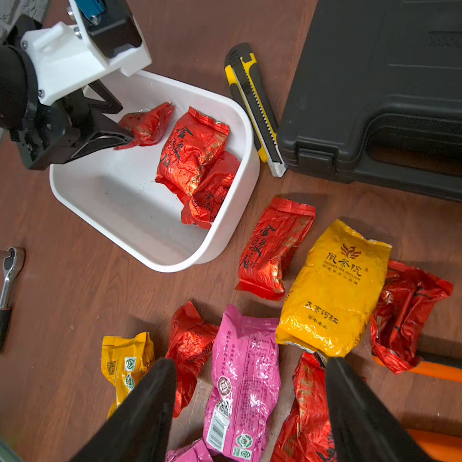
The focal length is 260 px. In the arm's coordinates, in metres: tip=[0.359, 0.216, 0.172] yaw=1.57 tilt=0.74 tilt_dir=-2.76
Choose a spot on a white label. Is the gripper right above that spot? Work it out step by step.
White label: at (219, 428)
Spot straight below the gripper: (302, 327)
Gap right in the picture ≈ -0.074 m
Gap up in the picture ≈ -0.082 m
Picture right, in the arm's axes = (cos(yaw), sin(yaw)) = (cos(1.57), sin(1.57)) = (0.001, 1.000)
Picture up, in the arm's axes = (-sin(yaw), cos(yaw)) = (-1.000, 0.001)
Move = gap right × picture right + gap up × picture up = -0.074 × (0.001, 1.000) + (-0.082) × (-1.000, 0.001) = (0.082, -0.074) m
Target = tip + move = (0.359, 0.216) + (0.082, -0.074) = (0.441, 0.142) m
Distance to move = √(0.082² + (-0.074)²) = 0.110 m
Lined up (within 0.02 m)? 0.110 ≥ 0.02, so no
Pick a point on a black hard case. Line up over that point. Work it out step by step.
Black hard case: at (455, 100)
Spot straight below the gripper: (302, 327)
Gap right in the picture ≈ 0.112 m
Gap up in the picture ≈ 0.146 m
Picture right, in the arm's axes = (cos(yaw), sin(yaw)) = (cos(1.57), sin(1.57)) = (0.001, 1.000)
Picture up, in the arm's axes = (-sin(yaw), cos(yaw)) = (-1.000, 0.001)
Move = gap right × picture right + gap up × picture up = 0.112 × (0.001, 1.000) + 0.146 × (-1.000, 0.001) = (-0.146, 0.112) m
Target = tip + move = (0.359, 0.216) + (-0.146, 0.112) = (0.213, 0.328) m
Distance to move = √((-0.146)² + 0.112²) = 0.184 m
Lined up before the move (within 0.02 m)? 0.184 ≥ 0.02, so no
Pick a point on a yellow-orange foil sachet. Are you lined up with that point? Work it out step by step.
Yellow-orange foil sachet: at (334, 288)
Spot straight below the gripper: (302, 327)
Gap right in the picture ≈ 0.027 m
Gap up in the picture ≈ 0.029 m
Picture right, in the arm's axes = (cos(yaw), sin(yaw)) = (cos(1.57), sin(1.57)) = (0.001, 1.000)
Picture up, in the arm's axes = (-sin(yaw), cos(yaw)) = (-1.000, 0.001)
Move = gap right × picture right + gap up × picture up = 0.027 × (0.001, 1.000) + 0.029 × (-1.000, 0.001) = (-0.029, 0.027) m
Target = tip + move = (0.359, 0.216) + (-0.029, 0.027) = (0.330, 0.243) m
Distance to move = √((-0.029)² + 0.027²) = 0.040 m
Lined up (within 0.02 m)? 0.040 ≥ 0.02, so no
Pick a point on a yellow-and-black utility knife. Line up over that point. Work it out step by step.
Yellow-and-black utility knife: at (255, 104)
Spot straight below the gripper: (302, 327)
Gap right in the picture ≈ -0.049 m
Gap up in the picture ≈ 0.215 m
Picture right, in the arm's axes = (cos(yaw), sin(yaw)) = (cos(1.57), sin(1.57)) = (0.001, 1.000)
Picture up, in the arm's axes = (-sin(yaw), cos(yaw)) = (-1.000, 0.001)
Move = gap right × picture right + gap up × picture up = -0.049 × (0.001, 1.000) + 0.215 × (-1.000, 0.001) = (-0.215, -0.049) m
Target = tip + move = (0.359, 0.216) + (-0.215, -0.049) = (0.144, 0.167) m
Distance to move = √((-0.215)² + (-0.049)²) = 0.221 m
Lined up before the move (within 0.02 m)? 0.221 ≥ 0.02, so no
